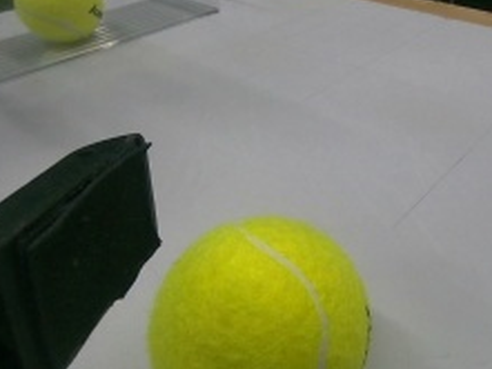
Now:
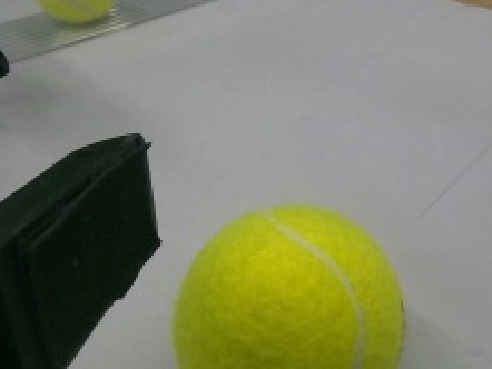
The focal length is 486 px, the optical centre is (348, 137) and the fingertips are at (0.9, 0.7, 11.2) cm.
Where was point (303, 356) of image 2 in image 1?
[269, 359]
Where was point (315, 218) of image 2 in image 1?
[282, 229]
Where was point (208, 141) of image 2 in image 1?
[190, 155]
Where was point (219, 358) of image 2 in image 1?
[190, 363]
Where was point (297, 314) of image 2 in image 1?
[262, 319]
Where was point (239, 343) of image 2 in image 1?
[208, 347]
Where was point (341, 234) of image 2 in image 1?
[307, 243]
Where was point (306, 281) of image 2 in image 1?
[271, 287]
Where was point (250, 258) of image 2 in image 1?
[219, 268]
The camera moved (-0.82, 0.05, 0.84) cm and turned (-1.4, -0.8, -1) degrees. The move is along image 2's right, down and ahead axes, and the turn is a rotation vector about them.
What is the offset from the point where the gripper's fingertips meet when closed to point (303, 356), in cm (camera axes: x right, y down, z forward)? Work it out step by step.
Same point in image 1: (269, 359)
Lens distortion: small
Corrected for the turn = (269, 359) rotated by (1.4, 0.8, 1) degrees = (273, 343)
Parallax in x = 273 − 303 = -30 px
Pixels from centre = 273 − 348 = -75 px
Depth = (focal length × move right − pixels from centre × move ahead) / parallax = (486 × (-0.82) − (-75) × 0.84) / (-30) = (-398.52 − (-63)) / (-30) = -335.52 / (-30) = 11.2 cm
Right of the camera = (x − centre x) × depth / focal length = (303 − 348) × 11.2 / 486 = -1.0 cm
Down from the camera = (y − centre y) × depth / focal length = (356 − 137) × 11.2 / 486 = 5.0 cm
Offset = (right, down, depth) − fingertips = (-1.0, 5.0, 11.2) − (0.9, 0.7, 11.2) = (-1.9, 4.3, 0.0) cm
Between the fingers? no
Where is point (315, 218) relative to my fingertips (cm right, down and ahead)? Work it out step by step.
Same point in image 1: (282, 229)
Lens distortion: small
Corrected for the turn = (282, 229) rotated by (1.4, 0.8, 1) degrees = (288, 216)
Parallax in x = 288 − 315 = -27 px
Pixels from centre = 288 − 348 = -60 px
Depth = (focal length × move right − pixels from centre × move ahead) / parallax = (486 × (-0.82) − (-60) × 0.84) / (-27) = (-398.52 − (-50.4)) / (-27) = -348.12 / (-27) = 12.9 cm
Right of the camera = (x − centre x) × depth / focal length = (315 − 348) × 12.9 / 486 = -0.9 cm
Down from the camera = (y − centre y) × depth / focal length = (218 − 137) × 12.9 / 486 = 2.2 cm
Offset = (right, down, depth) − fingertips = (-0.9, 2.2, 12.9) − (0.9, 0.7, 11.2) = (-1.8, 1.5, 1.7) cm
Between the fingers? no
